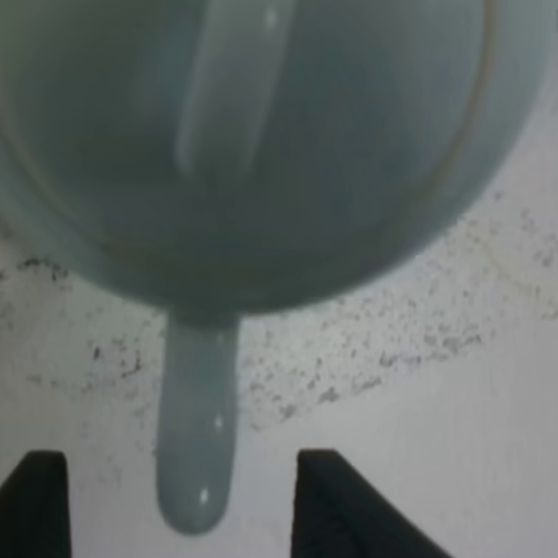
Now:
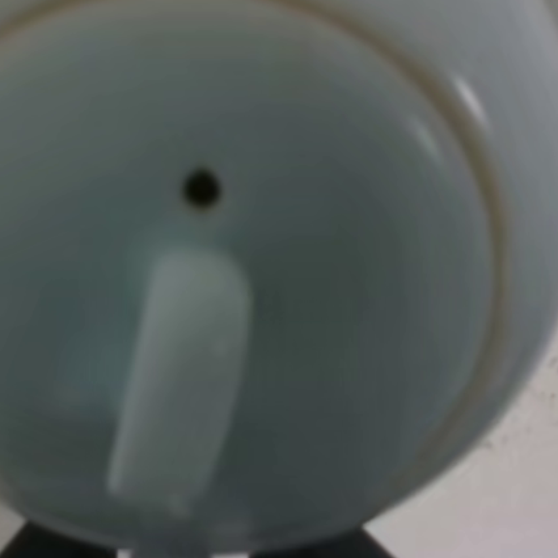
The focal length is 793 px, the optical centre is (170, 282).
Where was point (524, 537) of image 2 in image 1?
[511, 434]
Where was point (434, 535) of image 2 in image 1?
[426, 431]
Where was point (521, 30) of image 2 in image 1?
out of view
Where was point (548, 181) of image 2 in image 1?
[532, 78]
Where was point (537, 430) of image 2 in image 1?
[523, 324]
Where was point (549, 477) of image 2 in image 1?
[534, 372]
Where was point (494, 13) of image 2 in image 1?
out of view
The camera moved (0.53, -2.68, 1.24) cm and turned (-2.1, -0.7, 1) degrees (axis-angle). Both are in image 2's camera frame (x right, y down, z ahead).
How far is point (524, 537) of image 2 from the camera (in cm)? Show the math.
Same point in image 1: (511, 434)
Lens distortion: small
With the camera's turn undone = (511, 434) rotated by (2.1, 0.7, -1) degrees = (523, 399)
Disparity in y = 399 - 537 = -138 px
Pixels from centre = 399 - 282 = 117 px
Depth = (focal length * move down - pixels from centre * move ahead) / disparity = (793 * (-2.68) - 117 * 1.24) / (-138) = (-2125.24 - 145.08) / (-138) = -2270.32 / (-138) = 16.5 cm
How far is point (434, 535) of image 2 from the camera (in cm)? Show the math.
Same point in image 1: (426, 431)
Lens distortion: small
With the camera's turn undone = (426, 431) rotated by (2.1, 0.7, -1) degrees = (437, 397)
Disparity in y = 397 - 535 = -138 px
Pixels from centre = 397 - 282 = 115 px
Depth = (focal length * move down - pixels from centre * move ahead) / disparity = (793 * (-2.68) - 115 * 1.24) / (-138) = (-2125.24 - 142.6) / (-138) = -2267.84 / (-138) = 16.4 cm
